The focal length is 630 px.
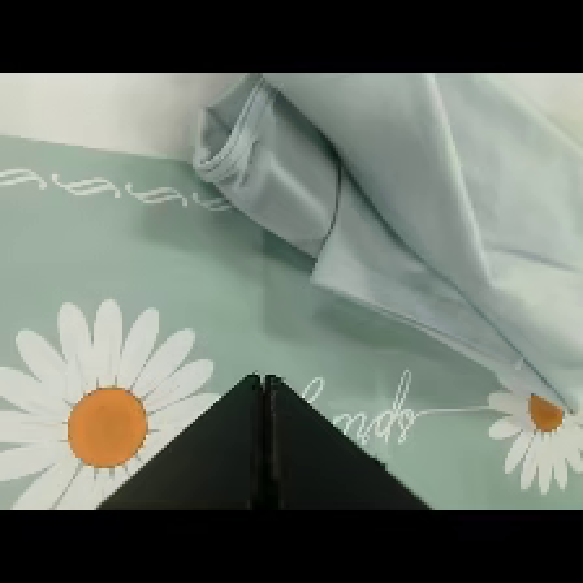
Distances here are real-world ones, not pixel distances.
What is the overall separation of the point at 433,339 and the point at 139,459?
0.647 feet

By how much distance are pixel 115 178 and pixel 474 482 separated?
0.293 meters

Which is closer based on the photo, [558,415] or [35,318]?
[35,318]

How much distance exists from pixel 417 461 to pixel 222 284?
0.550 feet

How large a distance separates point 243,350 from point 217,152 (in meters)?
0.103

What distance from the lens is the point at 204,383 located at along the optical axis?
321mm

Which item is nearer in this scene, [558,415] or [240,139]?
[240,139]

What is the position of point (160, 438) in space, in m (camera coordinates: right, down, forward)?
(-0.055, 0.068, 0.308)

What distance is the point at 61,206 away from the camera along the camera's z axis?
11.45 inches

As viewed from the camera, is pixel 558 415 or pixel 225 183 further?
pixel 558 415

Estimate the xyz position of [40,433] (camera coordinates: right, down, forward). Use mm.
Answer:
(-104, 59, 282)

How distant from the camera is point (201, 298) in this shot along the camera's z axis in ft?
1.057

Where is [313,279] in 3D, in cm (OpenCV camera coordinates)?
(2.1, -1.1, 31.7)

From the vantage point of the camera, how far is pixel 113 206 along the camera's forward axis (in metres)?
0.302

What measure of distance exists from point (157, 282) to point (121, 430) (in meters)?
0.074

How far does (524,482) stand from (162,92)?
343 millimetres

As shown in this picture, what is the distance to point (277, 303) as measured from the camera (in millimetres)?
343

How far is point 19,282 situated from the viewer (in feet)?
0.922

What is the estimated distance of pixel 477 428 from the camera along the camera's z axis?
41.0cm

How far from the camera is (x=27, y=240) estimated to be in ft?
0.930

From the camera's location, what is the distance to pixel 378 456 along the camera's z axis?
371mm
